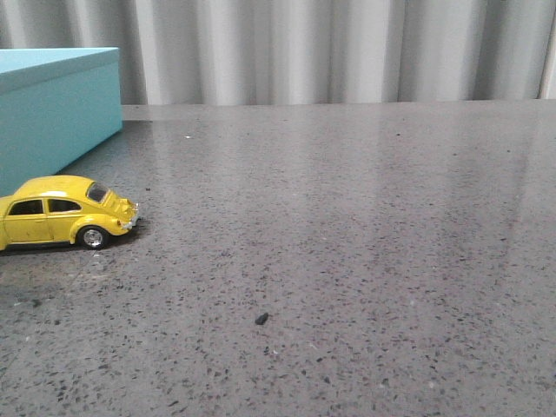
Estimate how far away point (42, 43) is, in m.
0.706
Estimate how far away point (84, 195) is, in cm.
27.2
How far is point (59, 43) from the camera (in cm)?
74.8
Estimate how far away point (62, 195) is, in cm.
26.8
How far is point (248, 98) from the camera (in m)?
0.749
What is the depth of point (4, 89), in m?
0.321
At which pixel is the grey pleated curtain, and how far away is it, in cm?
(172, 51), 71.7 cm
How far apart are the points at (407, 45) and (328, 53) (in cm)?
14.1
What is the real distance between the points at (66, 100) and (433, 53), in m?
0.582
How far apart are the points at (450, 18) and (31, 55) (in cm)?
61.6
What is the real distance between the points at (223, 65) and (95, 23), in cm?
21.4
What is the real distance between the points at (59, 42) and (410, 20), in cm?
61.5
